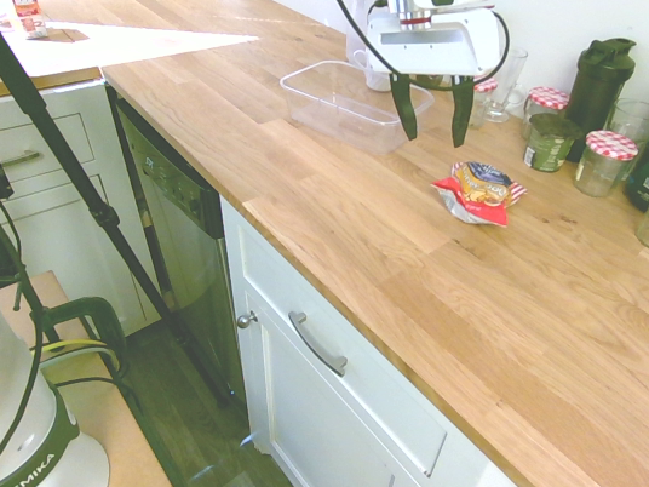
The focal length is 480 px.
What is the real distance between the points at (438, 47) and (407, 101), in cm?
10.4
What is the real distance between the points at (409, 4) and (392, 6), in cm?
2.8
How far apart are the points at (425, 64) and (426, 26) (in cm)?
4.7
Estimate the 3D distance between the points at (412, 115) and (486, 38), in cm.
17.3
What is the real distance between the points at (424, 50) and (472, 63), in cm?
7.6
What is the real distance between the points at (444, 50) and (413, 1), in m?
0.07
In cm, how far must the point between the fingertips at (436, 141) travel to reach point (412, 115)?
5.3
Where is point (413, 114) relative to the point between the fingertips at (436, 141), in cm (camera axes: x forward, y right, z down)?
1.5, -3.1, -4.0
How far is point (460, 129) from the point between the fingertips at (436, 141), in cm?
5.7
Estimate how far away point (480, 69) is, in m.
0.56
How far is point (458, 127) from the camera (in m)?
0.62
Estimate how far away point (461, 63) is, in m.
0.57
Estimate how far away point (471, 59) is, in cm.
56.1
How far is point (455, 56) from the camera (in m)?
0.57
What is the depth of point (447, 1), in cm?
53.8
